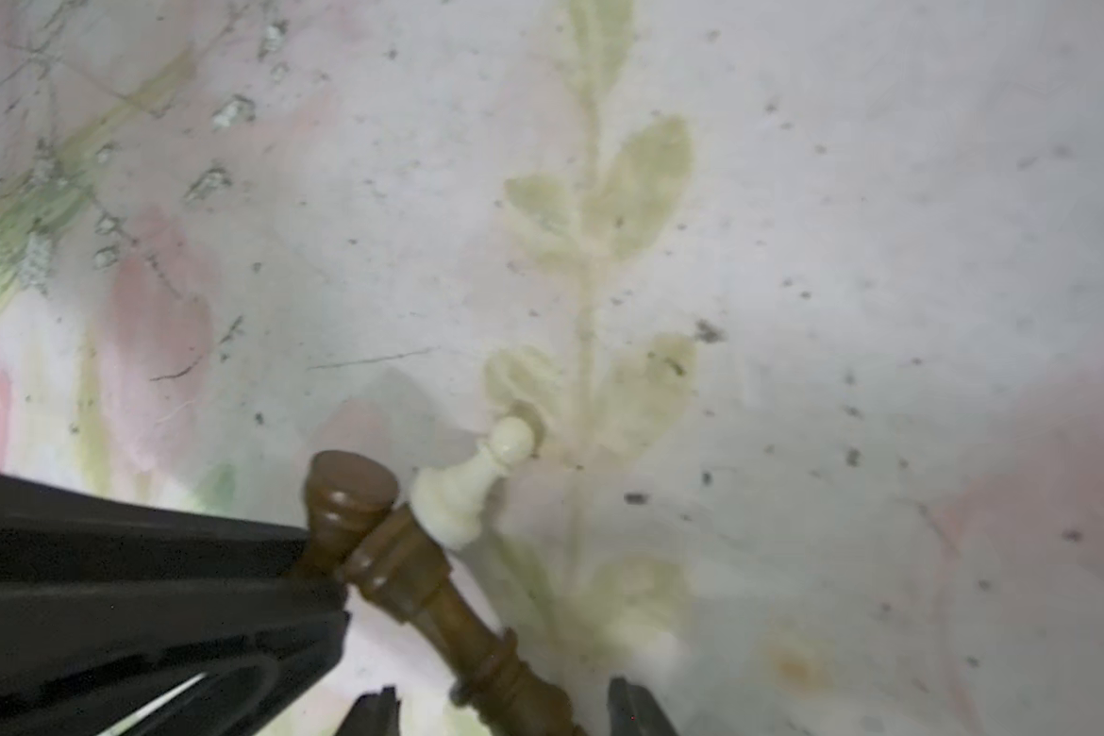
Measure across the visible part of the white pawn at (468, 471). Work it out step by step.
Physical span: about 2.5 cm
Opposite edges: (428, 534), (506, 416)
Span in the image = sqrt((506 - 428)^2 + (534 - 416)^2) = 141 px
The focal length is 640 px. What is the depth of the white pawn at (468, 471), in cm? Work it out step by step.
Depth = focal length * physical span / span in the image = 640 * 2.5 / 141 = 11.3 cm
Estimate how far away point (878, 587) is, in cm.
8.9
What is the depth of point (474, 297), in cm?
12.5
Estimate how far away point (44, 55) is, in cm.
22.0
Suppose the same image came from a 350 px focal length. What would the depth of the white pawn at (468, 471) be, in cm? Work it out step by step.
Depth = focal length * physical span / span in the image = 350 * 2.5 / 141 = 6.2 cm
